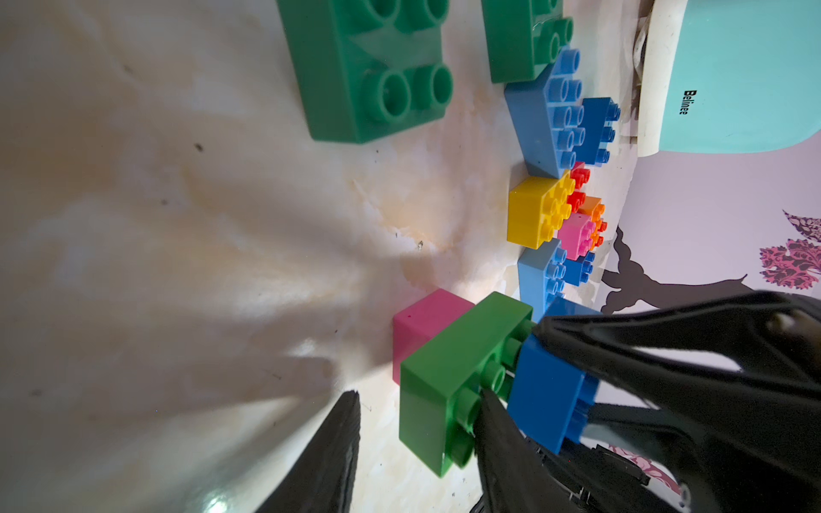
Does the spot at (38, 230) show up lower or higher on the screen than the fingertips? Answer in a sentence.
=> In the image, the spot at (38, 230) appears higher than the fingertips.
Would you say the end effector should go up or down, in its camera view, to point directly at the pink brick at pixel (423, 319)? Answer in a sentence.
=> Pointing the TCP at the pink brick at pixel (423, 319) means moving it in the image up.
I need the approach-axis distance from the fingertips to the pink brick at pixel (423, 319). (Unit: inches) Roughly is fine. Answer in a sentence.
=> The forward distance from the fingertips along the gripper's axis to the pink brick at pixel (423, 319) is 1 inch.
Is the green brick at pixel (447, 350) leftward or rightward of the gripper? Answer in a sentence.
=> To reach the green brick at pixel (447, 350), the hand has to go right.
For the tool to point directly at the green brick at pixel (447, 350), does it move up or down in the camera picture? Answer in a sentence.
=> To face the green brick at pixel (447, 350) head-on, the arm should shift in its camera frame up.
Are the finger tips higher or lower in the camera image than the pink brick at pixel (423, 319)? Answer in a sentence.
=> In the camera image, the finger tips appear lower than the pink brick at pixel (423, 319).
